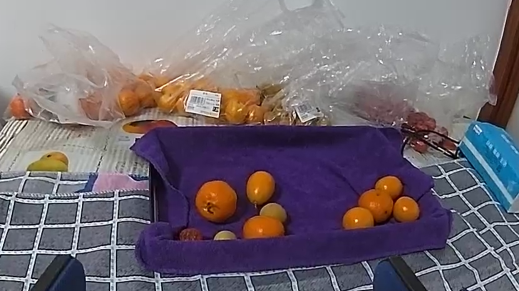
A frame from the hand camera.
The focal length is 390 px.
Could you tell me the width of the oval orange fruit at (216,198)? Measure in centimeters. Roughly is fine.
4 centimeters
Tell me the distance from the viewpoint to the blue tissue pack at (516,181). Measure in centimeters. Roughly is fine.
43 centimeters
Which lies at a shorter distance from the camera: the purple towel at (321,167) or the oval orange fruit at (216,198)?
the oval orange fruit
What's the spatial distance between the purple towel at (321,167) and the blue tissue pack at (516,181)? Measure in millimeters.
288 millimeters
